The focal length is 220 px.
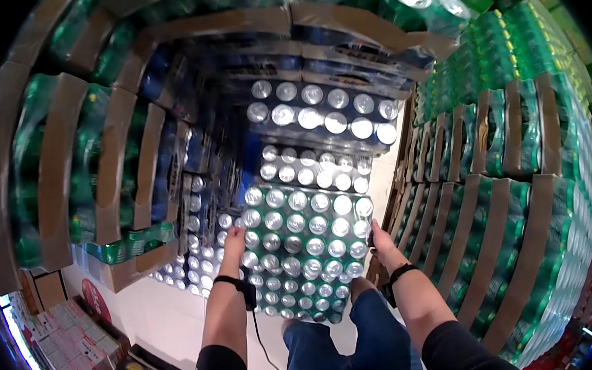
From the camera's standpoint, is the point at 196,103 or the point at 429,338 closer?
the point at 429,338

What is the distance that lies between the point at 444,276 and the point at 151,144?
78.9 cm

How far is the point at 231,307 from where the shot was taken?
1.182 ft

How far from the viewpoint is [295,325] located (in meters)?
0.701

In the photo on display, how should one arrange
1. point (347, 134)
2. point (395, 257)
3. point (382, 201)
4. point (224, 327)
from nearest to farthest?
point (224, 327) → point (395, 257) → point (347, 134) → point (382, 201)

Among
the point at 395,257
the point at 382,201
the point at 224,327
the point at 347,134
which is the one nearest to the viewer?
the point at 224,327

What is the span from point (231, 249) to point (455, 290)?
1.973 feet

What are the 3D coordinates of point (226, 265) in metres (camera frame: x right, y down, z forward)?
(-0.175, 0.198, 0.491)

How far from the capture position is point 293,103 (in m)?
0.522

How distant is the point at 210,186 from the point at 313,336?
0.614 m

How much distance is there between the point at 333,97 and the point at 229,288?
1.701 ft

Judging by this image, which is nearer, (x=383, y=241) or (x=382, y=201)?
(x=383, y=241)

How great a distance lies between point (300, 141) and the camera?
28.12 inches

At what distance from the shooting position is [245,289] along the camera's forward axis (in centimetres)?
45.6

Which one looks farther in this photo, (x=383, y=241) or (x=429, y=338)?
(x=383, y=241)

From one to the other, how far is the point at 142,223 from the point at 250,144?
26.38 inches

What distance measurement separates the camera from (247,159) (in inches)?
38.78

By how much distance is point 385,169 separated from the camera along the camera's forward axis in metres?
1.107

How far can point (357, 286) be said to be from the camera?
76.6 centimetres

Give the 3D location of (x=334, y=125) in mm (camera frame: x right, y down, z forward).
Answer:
(93, -147, 505)

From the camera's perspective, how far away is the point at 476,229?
14.57 inches

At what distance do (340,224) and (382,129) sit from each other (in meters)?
0.304

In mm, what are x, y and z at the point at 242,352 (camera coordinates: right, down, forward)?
(-97, 295, 286)
